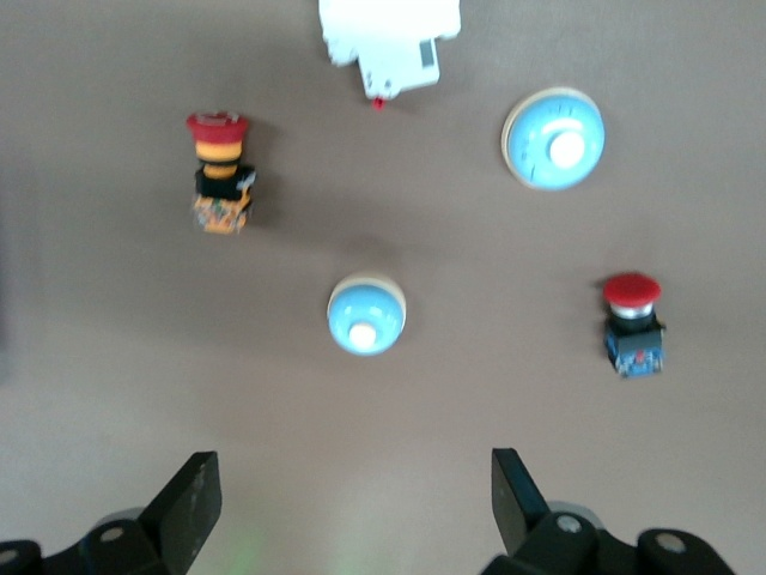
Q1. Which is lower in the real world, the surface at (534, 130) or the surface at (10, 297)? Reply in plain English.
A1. It's the surface at (10, 297).

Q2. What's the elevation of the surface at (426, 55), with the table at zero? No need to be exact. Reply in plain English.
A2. It's 33 mm up.

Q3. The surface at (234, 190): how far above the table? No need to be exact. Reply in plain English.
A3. Its height is 25 mm.

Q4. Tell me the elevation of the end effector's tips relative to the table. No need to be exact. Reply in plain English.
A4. I'd estimate 214 mm.

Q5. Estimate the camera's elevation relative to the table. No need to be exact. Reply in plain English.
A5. The camera is at 331 mm.

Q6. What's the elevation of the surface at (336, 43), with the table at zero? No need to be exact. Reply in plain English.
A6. It's 32 mm up.

